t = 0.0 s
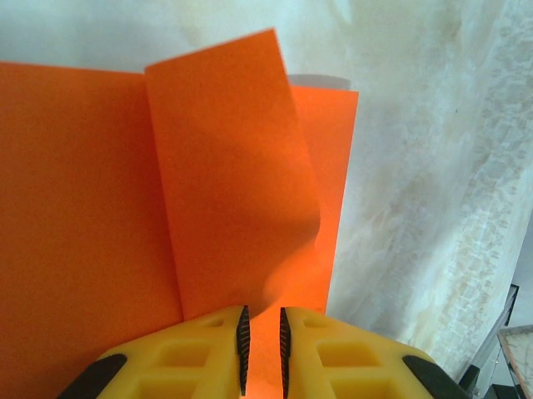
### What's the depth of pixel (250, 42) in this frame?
roughly 71 millimeters

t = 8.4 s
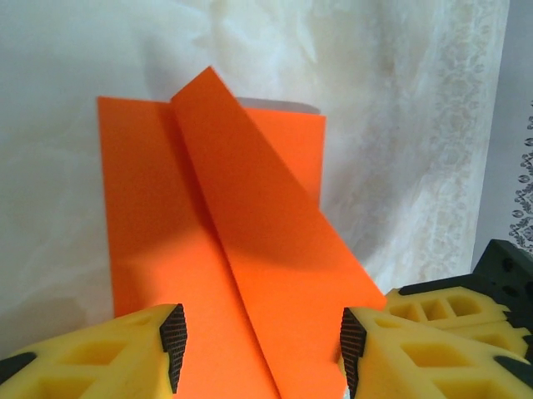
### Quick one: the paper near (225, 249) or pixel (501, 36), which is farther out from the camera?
pixel (501, 36)

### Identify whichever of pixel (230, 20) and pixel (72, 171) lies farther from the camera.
pixel (230, 20)

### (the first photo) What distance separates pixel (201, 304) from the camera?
roughly 81 millimeters

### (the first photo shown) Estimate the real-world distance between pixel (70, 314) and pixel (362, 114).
roughly 99 millimeters

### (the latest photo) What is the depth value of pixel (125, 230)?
roughly 90 millimeters

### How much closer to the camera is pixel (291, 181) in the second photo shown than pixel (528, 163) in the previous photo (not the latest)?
234 millimeters

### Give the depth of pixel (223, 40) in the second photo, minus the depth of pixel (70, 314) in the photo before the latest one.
44 millimeters

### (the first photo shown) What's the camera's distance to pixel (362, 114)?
roughly 110 millimeters

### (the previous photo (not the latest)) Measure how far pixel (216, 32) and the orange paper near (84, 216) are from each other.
roughly 45 millimeters

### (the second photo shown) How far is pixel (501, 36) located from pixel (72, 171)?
roughly 560 millimeters

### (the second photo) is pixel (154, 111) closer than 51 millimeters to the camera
no

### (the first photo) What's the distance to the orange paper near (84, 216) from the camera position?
roughly 58 millimeters

